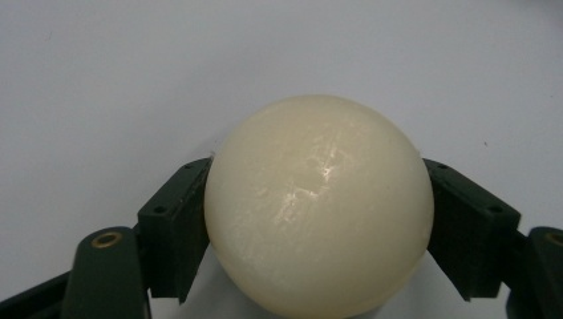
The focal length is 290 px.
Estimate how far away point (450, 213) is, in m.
0.076
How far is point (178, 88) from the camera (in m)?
0.137
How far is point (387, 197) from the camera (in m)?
0.069
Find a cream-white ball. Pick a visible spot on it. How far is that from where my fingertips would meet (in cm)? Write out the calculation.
Where the fingertips would meet: at (306, 178), depth ≈ 11.4 cm
Cream-white ball: at (319, 202), depth ≈ 6.8 cm
Forward = object depth − fingertip depth = 6.8 − 11.4 = -4.6 cm
Right of the fingertips ≈ -0.1 cm
Down from the fingertips ≈ 0.3 cm
Distance = √(forward² + right² + down²) = √((-4.6)² + (-0.1)² + 0.3²) = 4.6 cm
